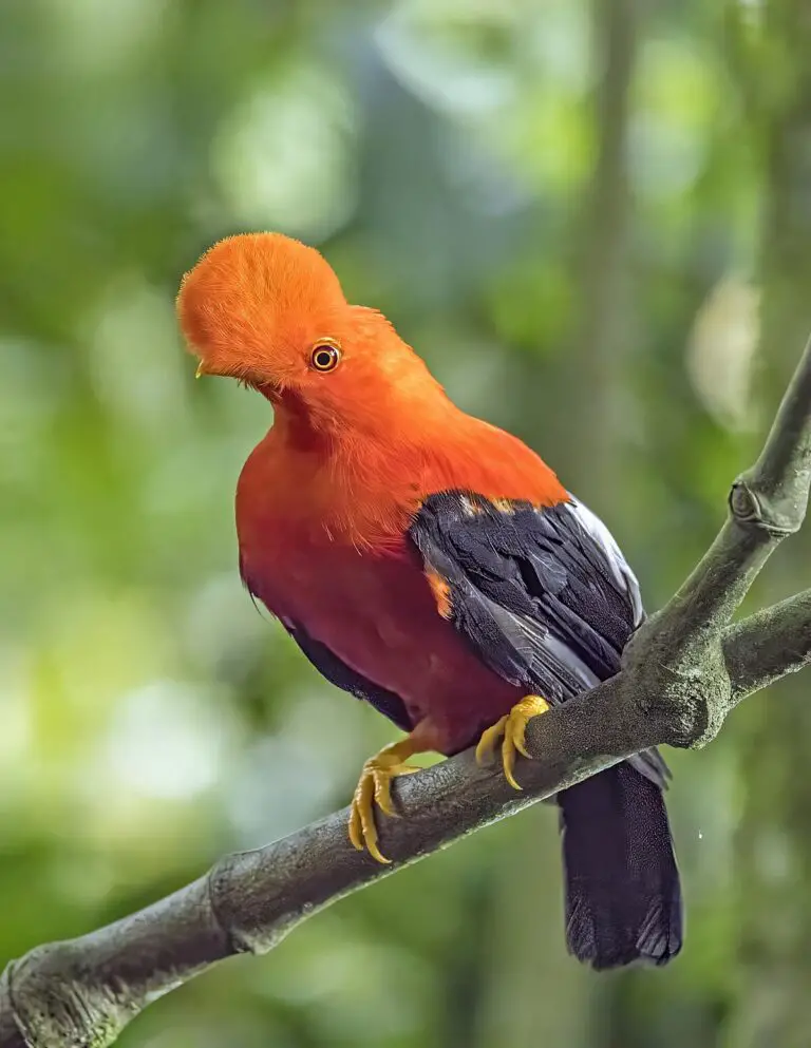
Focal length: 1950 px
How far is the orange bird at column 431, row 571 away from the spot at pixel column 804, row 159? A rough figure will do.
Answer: About 334 millimeters.
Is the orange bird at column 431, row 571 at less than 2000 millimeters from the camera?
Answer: yes
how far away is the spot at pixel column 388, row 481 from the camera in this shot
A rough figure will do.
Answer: 710 millimeters.
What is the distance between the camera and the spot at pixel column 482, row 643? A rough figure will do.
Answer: About 701 millimeters.
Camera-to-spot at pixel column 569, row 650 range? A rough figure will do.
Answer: Roughly 707 millimeters from the viewpoint.
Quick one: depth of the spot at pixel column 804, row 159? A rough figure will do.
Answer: Its depth is about 912 millimeters.
